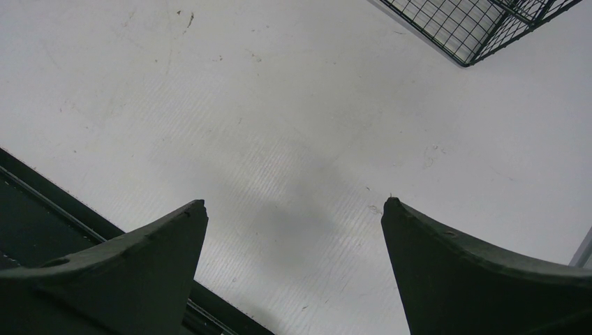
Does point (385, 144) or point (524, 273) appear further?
point (385, 144)

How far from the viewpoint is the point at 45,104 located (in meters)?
0.33

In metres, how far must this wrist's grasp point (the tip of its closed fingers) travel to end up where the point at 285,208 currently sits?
0.17

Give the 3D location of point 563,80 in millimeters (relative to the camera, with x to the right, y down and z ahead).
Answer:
(293, -98, 327)

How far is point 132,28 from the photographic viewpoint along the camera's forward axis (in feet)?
1.10

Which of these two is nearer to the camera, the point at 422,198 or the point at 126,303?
the point at 126,303

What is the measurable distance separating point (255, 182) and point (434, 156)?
194 millimetres

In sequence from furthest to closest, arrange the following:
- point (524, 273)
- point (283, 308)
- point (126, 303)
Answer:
point (283, 308), point (126, 303), point (524, 273)

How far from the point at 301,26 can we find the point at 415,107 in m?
0.15

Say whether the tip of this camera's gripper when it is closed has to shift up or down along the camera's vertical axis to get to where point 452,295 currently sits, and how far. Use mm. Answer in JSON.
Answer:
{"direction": "down", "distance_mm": 17}

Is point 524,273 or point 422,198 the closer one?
point 524,273

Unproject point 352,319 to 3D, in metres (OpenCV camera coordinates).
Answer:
(0.059, 0.156, 0.314)

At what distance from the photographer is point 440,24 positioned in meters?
0.33

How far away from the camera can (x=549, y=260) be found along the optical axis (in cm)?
31.5

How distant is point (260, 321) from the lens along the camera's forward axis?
0.32 metres

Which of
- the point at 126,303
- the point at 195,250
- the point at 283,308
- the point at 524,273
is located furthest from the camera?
the point at 283,308

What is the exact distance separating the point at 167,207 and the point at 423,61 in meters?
0.32

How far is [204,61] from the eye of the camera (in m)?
0.33

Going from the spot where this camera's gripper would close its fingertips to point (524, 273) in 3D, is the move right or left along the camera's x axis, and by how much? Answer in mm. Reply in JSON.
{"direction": "right", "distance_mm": 46}

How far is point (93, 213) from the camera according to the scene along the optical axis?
12.78 inches

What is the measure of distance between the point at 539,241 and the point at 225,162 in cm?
34.4

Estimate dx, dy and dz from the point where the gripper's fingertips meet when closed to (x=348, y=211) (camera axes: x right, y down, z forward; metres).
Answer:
(0.057, 0.026, 0.171)

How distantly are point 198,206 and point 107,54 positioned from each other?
295 mm

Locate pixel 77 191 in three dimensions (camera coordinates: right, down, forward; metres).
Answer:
(-0.238, 0.023, 0.325)

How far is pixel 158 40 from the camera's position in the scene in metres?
0.33

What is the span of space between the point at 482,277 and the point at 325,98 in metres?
0.28

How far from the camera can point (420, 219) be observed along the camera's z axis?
4.33 inches
